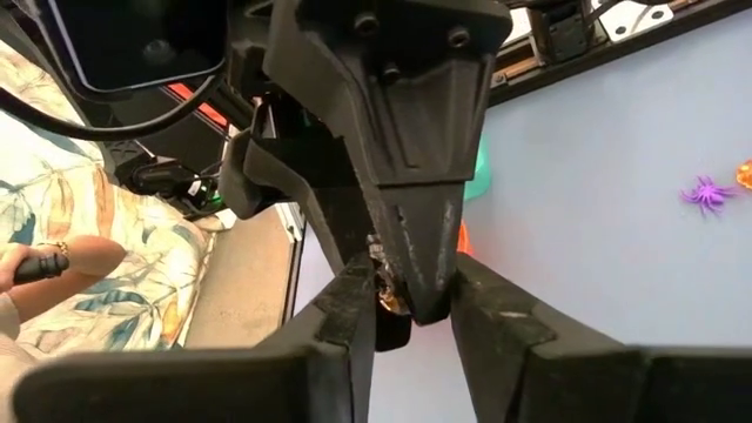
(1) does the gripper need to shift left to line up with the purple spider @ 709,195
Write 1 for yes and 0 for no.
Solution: 0
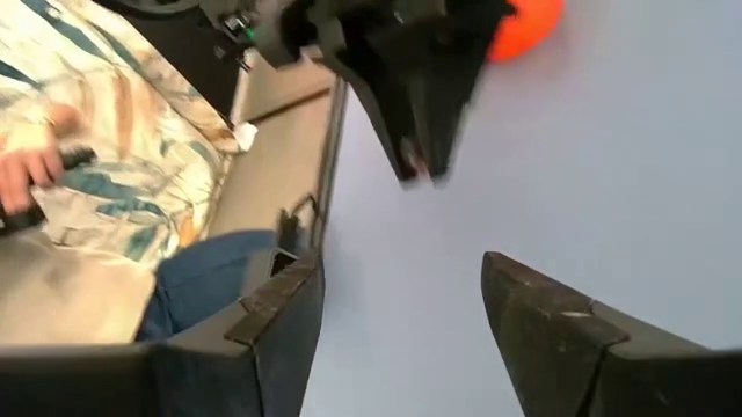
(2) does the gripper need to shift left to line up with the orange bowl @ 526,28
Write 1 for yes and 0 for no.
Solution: 0
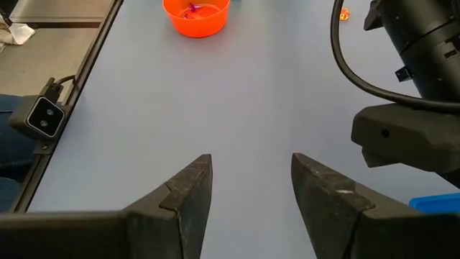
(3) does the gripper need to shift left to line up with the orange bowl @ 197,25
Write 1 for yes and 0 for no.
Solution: 1
